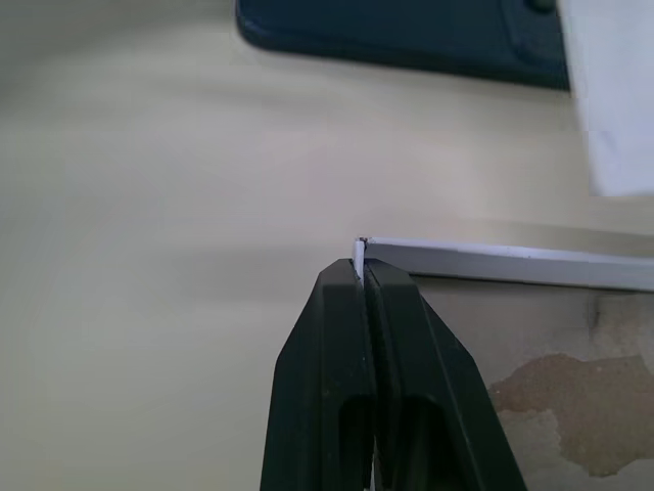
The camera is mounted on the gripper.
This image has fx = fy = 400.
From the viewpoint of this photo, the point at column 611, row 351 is 11.4 centimetres away.
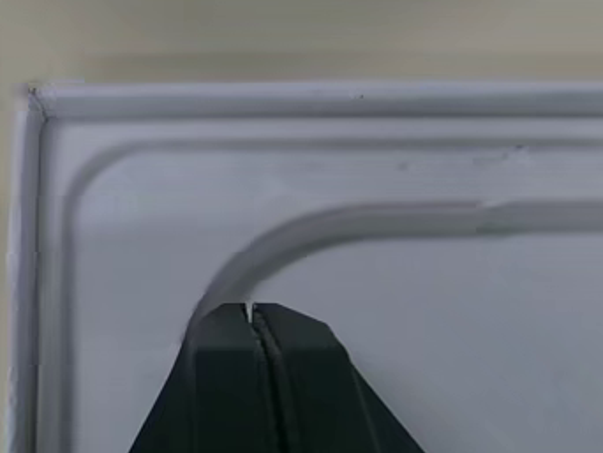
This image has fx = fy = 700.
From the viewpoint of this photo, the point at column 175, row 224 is 10.6 centimetres away.
